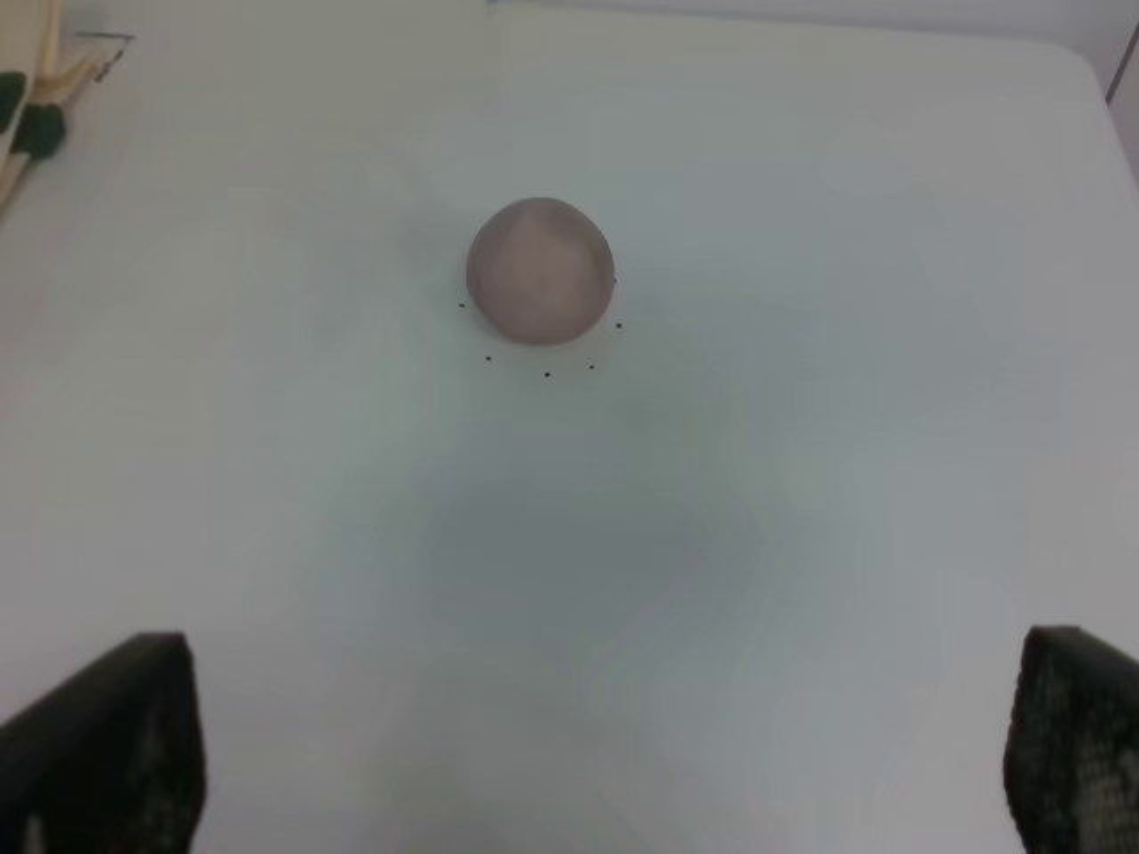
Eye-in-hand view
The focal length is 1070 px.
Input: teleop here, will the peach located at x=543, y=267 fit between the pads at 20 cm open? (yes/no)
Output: Yes.
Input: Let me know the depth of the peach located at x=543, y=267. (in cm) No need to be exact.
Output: 47 cm.
